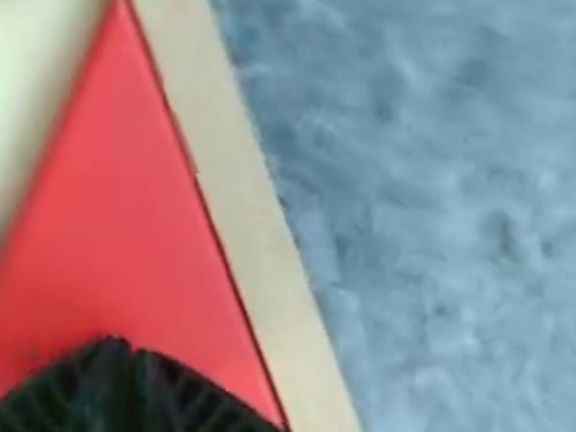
**I need to know which of the red triangle at pixel x=117, y=205 and the spot at x=499, y=108 is farther from the camera. Reply in plain English.**
I think the spot at x=499, y=108.

**Need depth of the spot at x=8, y=244 from the camera. (in inches) Reply in plain English.**
It's roughly 4.5 inches from the lens.

**what's the real distance the spot at x=8, y=244 to the red triangle at pixel x=117, y=205
(in inches) Reply in plain English.**
That's roughly 0.6 inches.

**Estimate the distance from the camera to the spot at x=429, y=74. (in inches) Reply in plain English.**
Around 5.2 inches.

**How far back from the lens is the spot at x=0, y=302, in inches? Reply in plain English.**
Estimated at 4.5 inches.

**Find out if the spot at x=510, y=403 is farther than 3 inches from the camera**
yes

**I'd like the distance from the camera to the spot at x=405, y=267. (in inches) Reply in plain English.**
The depth is 5.5 inches.

**What's the range from the camera to the spot at x=563, y=294, in inches? Reply in plain English.**
Looks like 5.8 inches.

